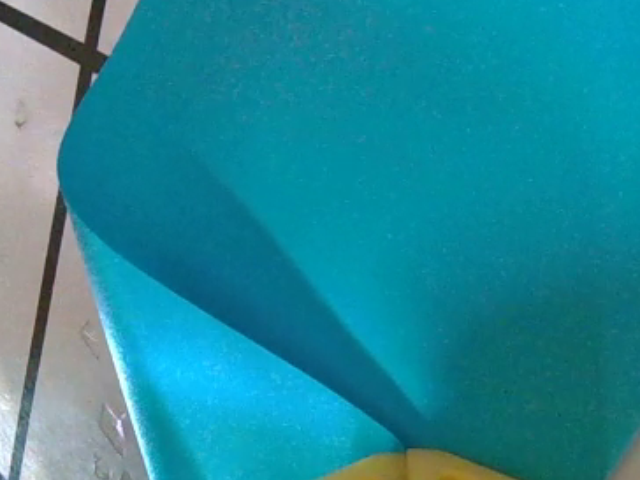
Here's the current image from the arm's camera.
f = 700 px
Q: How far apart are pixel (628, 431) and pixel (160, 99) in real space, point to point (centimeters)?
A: 8.4cm
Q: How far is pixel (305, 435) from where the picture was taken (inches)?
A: 4.0in
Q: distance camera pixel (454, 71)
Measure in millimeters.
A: 82mm
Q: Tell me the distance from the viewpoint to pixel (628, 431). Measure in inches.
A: 3.0in
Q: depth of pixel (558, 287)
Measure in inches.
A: 3.1in
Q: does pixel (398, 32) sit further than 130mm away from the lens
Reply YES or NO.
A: NO
